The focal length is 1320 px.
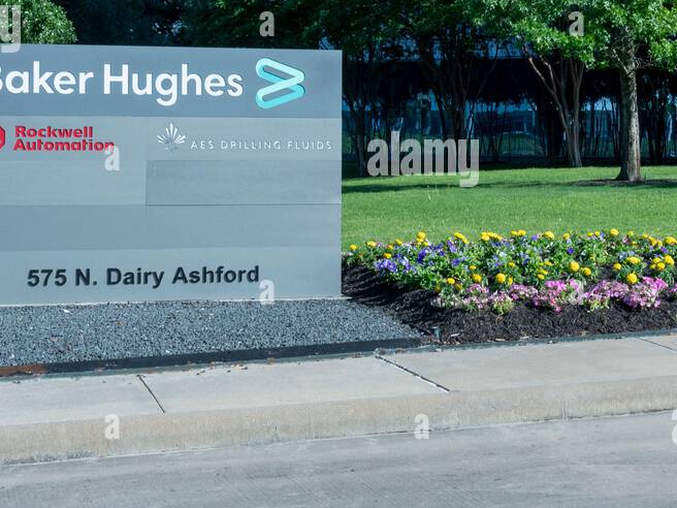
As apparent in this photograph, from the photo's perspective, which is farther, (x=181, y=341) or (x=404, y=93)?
(x=404, y=93)

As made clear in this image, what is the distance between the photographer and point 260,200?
38.0 ft

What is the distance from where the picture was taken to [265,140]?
11.5 metres

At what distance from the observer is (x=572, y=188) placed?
25.3 m

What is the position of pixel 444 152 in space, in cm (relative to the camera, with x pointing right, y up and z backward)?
(339, 326, -4216)

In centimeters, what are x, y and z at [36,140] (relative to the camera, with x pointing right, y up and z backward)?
(-251, 95, -1118)

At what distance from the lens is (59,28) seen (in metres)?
29.0

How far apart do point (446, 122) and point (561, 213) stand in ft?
77.2

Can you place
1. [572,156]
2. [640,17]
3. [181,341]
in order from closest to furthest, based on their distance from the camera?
[181,341] < [640,17] < [572,156]

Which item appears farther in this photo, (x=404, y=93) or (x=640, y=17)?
(x=404, y=93)

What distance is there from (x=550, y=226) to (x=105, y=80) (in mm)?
8421

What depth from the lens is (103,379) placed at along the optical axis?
29.5ft

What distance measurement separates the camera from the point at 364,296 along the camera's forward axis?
11858mm

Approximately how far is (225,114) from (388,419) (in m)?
4.21

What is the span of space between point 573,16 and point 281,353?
1766 centimetres

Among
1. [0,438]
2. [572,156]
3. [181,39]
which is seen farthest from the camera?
[181,39]

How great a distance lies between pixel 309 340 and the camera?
32.8ft

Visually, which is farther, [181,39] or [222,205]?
[181,39]

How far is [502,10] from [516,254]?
14.7 metres

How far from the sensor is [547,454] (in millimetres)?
7418

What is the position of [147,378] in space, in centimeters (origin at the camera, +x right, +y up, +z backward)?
(-128, -83, -899)

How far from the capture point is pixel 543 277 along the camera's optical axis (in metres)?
11.3

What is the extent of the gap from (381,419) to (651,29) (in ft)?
62.2
